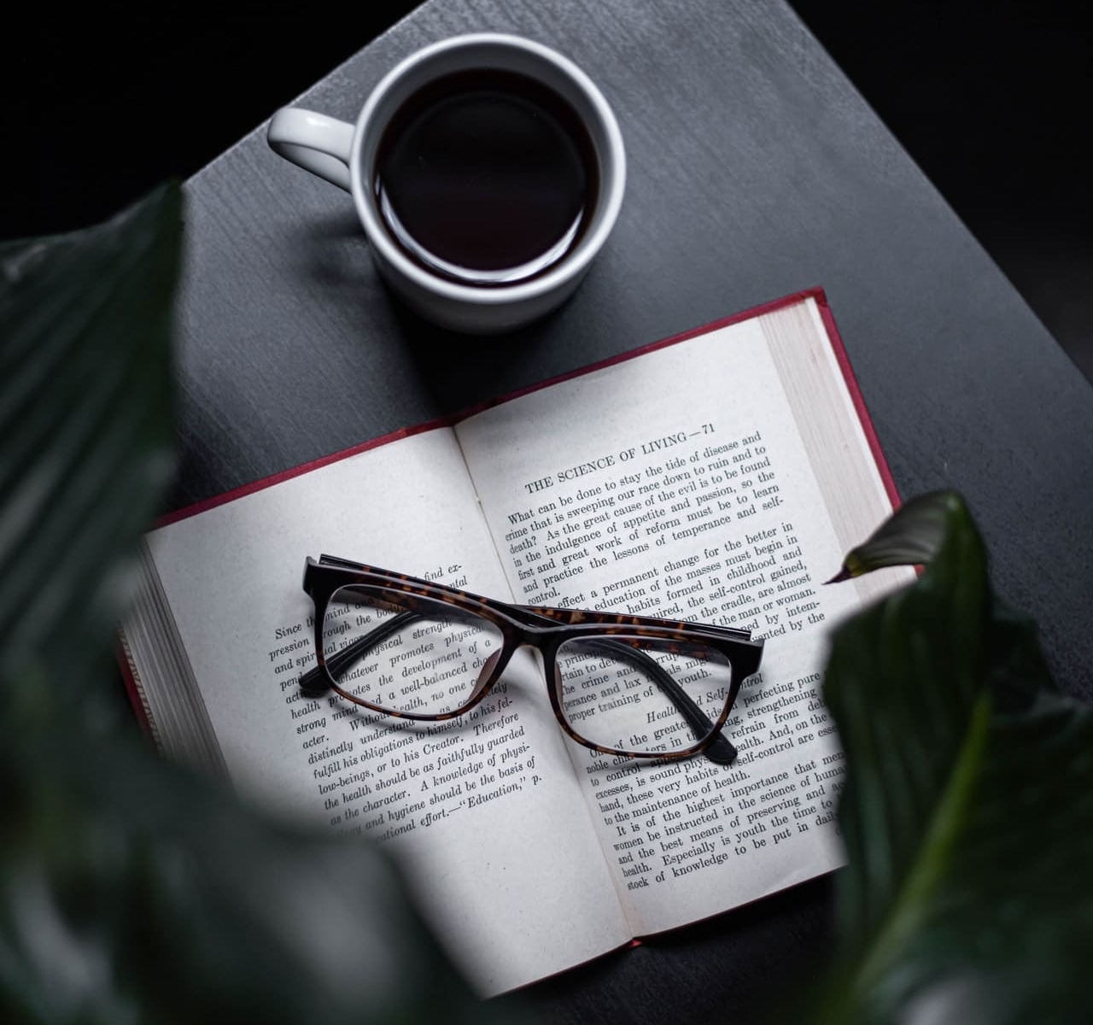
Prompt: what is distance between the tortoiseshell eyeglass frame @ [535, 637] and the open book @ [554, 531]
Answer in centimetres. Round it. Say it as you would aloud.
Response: Three centimetres.

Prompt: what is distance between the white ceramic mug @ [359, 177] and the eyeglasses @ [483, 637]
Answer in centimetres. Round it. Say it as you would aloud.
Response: Fifteen centimetres.

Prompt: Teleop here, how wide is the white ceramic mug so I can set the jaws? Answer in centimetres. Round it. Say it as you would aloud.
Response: Eight centimetres.

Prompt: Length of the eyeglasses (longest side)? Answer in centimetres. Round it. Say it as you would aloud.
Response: Thirteen centimetres.

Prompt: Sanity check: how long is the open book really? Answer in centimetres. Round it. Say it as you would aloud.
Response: Twenty-four centimetres.

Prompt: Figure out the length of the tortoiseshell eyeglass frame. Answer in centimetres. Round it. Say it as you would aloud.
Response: Fourteen centimetres.

